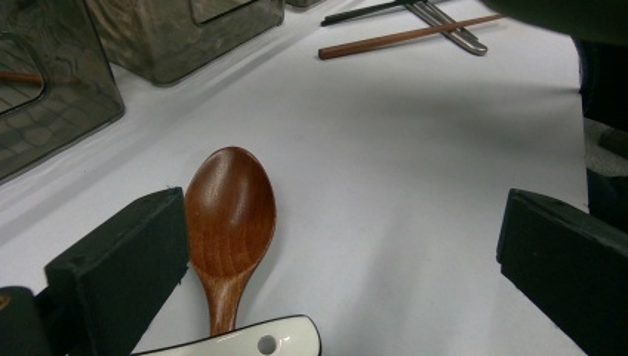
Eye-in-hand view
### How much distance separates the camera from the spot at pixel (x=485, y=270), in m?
0.16 m

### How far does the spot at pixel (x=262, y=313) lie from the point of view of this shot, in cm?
13 cm

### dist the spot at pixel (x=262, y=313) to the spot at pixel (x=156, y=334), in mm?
40 mm

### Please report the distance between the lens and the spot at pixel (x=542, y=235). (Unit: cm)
7 cm

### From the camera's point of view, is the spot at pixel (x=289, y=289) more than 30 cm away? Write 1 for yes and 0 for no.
0

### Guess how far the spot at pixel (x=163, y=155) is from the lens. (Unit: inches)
7 in

